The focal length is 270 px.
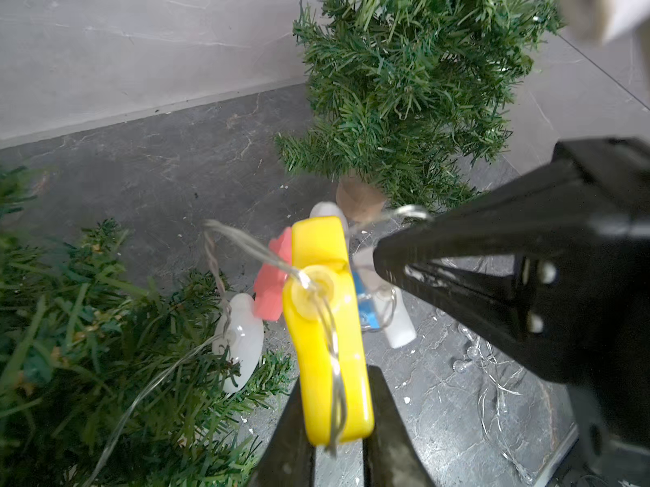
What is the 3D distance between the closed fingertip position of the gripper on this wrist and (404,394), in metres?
0.301

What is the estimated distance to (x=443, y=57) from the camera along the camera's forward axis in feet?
0.728

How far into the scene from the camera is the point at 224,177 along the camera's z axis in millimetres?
444

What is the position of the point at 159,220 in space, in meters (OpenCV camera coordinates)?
(-0.232, -0.031, 0.401)

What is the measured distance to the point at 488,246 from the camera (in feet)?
0.271

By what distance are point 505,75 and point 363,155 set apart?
0.129 m

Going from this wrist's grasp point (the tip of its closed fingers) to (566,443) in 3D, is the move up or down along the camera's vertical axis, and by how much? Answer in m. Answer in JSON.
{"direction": "down", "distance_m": 0.198}

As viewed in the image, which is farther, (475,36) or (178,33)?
(178,33)

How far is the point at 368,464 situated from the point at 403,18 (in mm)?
244

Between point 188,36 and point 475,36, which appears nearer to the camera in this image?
point 475,36

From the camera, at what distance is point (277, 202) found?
1.439ft

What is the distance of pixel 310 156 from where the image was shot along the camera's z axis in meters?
0.294

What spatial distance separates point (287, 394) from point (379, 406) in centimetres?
28.0

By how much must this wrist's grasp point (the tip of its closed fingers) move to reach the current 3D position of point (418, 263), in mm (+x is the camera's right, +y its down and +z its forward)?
(32, -39, 12)

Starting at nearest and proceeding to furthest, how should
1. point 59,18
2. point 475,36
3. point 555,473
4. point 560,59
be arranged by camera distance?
1. point 475,36
2. point 555,473
3. point 59,18
4. point 560,59

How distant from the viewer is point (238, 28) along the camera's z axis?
1.517 feet

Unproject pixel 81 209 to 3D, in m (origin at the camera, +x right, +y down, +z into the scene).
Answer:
(-0.331, -0.045, 0.393)

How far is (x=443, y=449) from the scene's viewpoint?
330mm

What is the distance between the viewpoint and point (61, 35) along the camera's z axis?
0.372m

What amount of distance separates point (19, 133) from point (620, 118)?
0.969 metres

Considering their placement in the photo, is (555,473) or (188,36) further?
(188,36)

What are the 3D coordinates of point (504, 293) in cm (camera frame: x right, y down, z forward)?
(6.8, 1.8, 10.0)

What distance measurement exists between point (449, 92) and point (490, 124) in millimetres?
61

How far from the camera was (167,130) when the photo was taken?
0.465m

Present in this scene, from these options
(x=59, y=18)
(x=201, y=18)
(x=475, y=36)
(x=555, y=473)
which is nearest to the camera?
(x=475, y=36)

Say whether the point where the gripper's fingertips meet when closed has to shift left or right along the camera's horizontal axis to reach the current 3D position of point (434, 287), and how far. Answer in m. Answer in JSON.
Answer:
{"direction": "right", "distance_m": 0.039}
